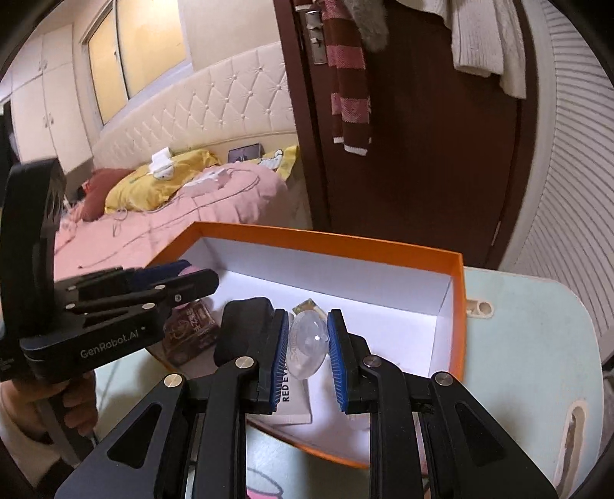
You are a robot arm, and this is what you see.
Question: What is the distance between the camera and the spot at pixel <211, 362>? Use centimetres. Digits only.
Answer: 16.9

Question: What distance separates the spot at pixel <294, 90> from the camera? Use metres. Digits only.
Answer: 0.605

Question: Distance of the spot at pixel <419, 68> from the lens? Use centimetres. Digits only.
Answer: 43.6

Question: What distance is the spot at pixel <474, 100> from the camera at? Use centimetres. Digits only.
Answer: 42.3

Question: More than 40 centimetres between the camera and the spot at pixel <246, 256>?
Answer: no

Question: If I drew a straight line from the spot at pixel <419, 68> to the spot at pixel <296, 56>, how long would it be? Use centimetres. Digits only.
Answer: 35.7

